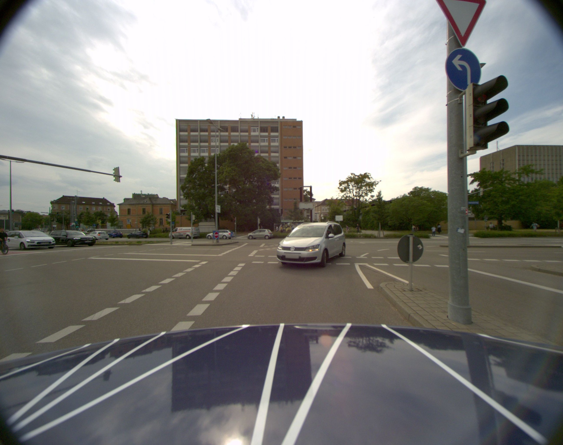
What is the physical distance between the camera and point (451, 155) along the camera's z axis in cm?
271

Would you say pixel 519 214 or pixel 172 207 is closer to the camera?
pixel 519 214

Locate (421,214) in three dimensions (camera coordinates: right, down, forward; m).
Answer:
(21.88, -1.62, 31.21)

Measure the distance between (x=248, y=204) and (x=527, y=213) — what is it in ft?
154

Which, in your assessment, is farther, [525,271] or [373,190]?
[373,190]

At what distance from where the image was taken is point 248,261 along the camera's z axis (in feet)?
31.0

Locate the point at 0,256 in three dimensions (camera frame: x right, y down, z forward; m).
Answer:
(-18.71, 2.08, 13.09)

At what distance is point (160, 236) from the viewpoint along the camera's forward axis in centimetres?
3767

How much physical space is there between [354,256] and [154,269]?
9.18 meters

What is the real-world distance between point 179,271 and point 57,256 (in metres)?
11.6

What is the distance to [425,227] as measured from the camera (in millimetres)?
42428

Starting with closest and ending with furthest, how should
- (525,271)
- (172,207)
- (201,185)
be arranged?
(525,271), (201,185), (172,207)

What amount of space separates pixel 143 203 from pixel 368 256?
89.1 m

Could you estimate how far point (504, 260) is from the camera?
28.6ft

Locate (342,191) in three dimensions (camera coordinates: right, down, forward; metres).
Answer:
(16.92, -9.42, 56.20)

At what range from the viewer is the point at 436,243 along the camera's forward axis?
18999mm

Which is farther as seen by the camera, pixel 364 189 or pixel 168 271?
pixel 364 189

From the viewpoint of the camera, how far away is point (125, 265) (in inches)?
353

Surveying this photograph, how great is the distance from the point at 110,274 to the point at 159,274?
6.74 feet

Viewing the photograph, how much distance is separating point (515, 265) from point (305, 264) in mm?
8284

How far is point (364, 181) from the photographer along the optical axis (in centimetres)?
5770

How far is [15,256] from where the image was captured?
1263cm

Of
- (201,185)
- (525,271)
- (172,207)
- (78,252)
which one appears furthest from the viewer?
(172,207)
